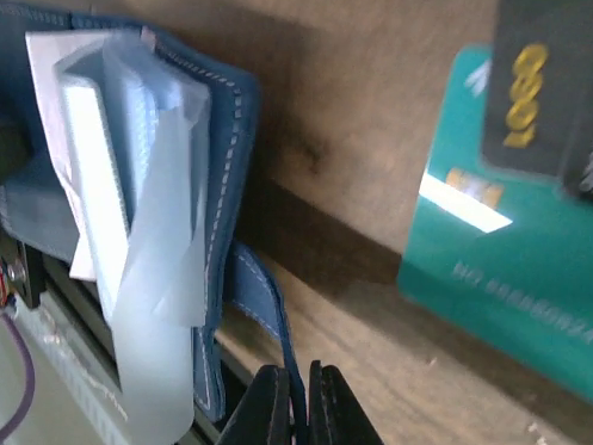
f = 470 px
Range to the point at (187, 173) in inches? Around 4.0 inches.
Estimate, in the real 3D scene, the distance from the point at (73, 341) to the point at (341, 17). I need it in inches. Around 10.5 inches.
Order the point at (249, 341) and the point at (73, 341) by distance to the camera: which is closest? The point at (249, 341).
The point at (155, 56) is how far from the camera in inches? Around 4.3 inches.
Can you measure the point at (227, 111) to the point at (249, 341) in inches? Around 3.3 inches.
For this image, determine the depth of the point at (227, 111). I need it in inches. Around 4.0 inches.
